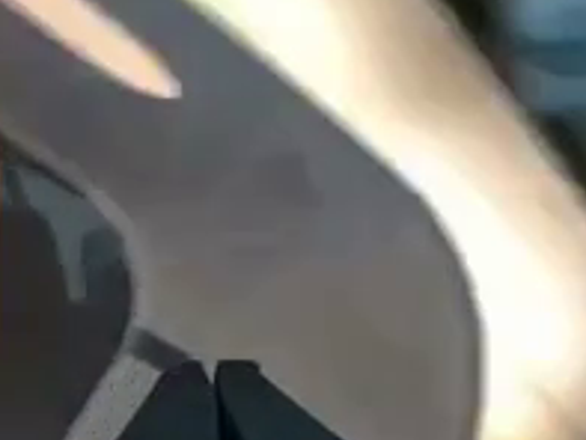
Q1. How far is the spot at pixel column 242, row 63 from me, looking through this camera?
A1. About 17.3 centimeters.

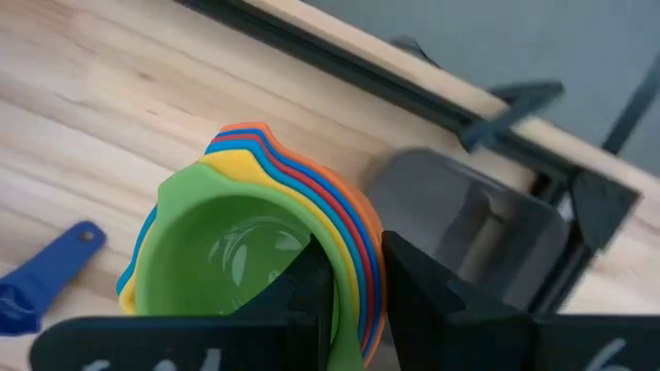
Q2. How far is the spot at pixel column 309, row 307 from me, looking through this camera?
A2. About 6.1 centimeters.

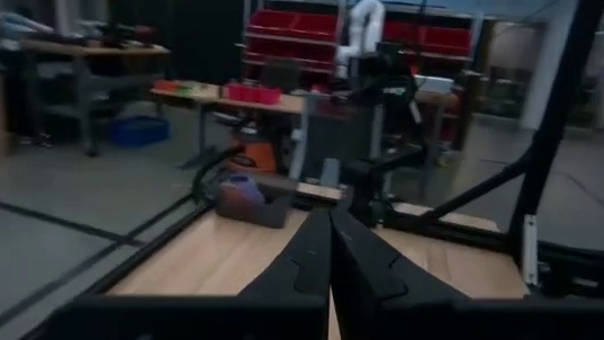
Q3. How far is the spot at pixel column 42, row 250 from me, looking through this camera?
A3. About 210.9 centimeters.

